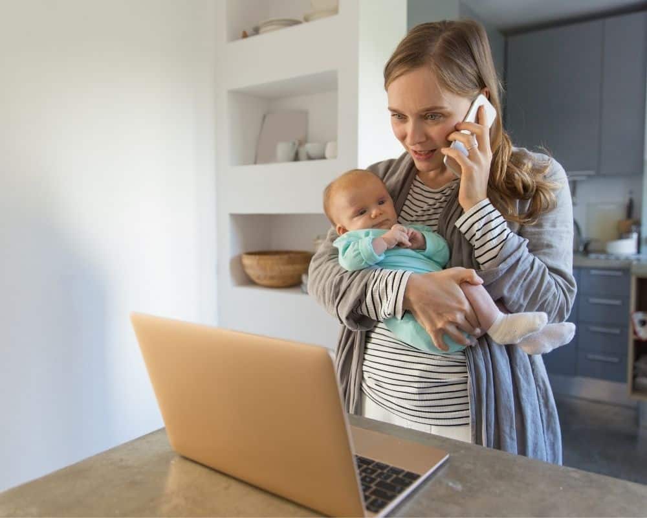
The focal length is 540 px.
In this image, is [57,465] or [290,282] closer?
[57,465]

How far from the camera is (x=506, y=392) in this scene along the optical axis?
1063mm

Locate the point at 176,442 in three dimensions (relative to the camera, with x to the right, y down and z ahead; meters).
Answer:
(-0.22, 0.27, 0.80)

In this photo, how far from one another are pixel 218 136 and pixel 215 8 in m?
0.61

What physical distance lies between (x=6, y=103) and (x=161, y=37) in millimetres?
787

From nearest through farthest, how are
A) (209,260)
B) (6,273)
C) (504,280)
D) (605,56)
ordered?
(504,280) < (6,273) < (209,260) < (605,56)

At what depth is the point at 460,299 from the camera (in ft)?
3.25

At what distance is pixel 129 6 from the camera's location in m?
2.22

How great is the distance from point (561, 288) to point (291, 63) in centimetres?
173

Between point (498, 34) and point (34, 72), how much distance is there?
335 cm

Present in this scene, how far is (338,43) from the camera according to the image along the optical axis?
2244 mm

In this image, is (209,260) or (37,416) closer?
(37,416)

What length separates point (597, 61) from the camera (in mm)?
3654

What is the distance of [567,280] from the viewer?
108 centimetres

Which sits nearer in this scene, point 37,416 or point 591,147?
point 37,416

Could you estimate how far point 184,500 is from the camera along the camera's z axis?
68cm

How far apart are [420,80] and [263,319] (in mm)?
1726

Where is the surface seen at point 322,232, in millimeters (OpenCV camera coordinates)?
(-5, -135, 2709)

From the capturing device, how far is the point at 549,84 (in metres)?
3.85

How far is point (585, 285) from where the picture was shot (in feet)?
11.2

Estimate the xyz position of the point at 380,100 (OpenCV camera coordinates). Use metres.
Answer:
(0.25, -0.69, 2.35)

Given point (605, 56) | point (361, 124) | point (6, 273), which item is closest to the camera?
point (6, 273)

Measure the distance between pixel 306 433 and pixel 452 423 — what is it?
1.92 ft
